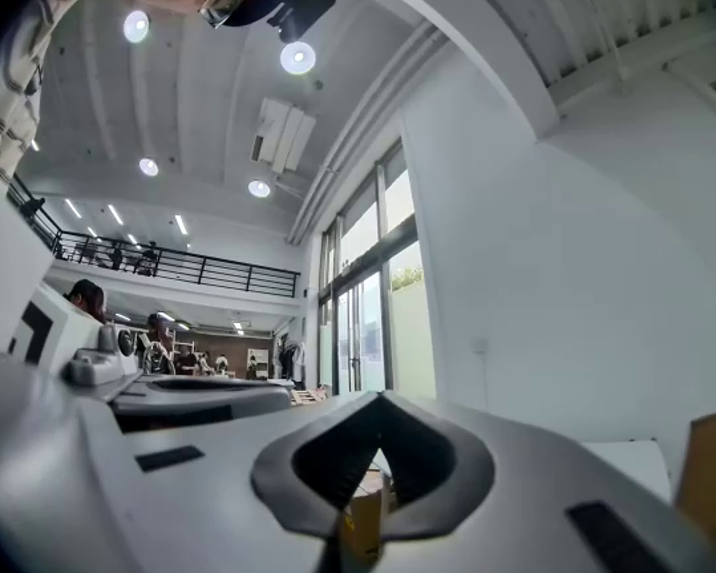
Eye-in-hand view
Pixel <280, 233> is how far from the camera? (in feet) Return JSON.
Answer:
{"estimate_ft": 19.0}
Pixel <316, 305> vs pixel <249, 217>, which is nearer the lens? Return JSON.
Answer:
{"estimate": "pixel <316, 305>"}
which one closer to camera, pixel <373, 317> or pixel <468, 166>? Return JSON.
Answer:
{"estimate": "pixel <468, 166>"}
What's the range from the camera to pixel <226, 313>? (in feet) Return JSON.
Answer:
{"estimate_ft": 18.8}
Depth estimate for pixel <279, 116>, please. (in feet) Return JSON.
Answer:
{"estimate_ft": 10.0}
